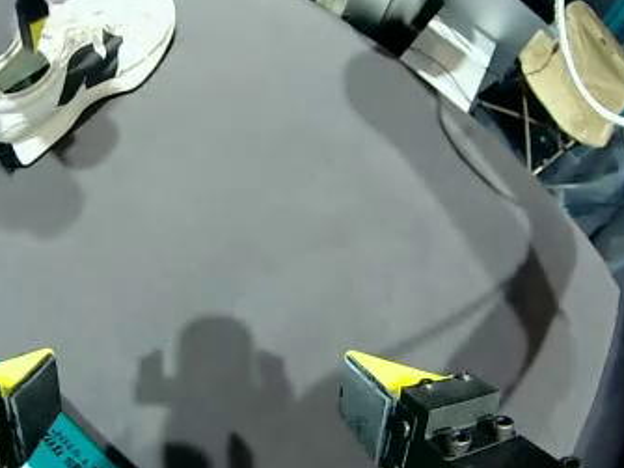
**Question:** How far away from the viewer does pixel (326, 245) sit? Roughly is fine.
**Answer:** About 0.41 meters

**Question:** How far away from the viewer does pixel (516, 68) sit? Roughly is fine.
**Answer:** About 1.52 meters

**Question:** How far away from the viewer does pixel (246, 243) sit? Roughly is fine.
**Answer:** About 0.38 meters

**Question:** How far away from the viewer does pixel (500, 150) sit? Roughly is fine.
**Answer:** About 0.55 meters

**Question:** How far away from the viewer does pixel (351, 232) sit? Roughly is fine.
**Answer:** About 0.42 meters

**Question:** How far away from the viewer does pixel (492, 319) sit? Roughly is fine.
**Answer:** About 0.44 meters

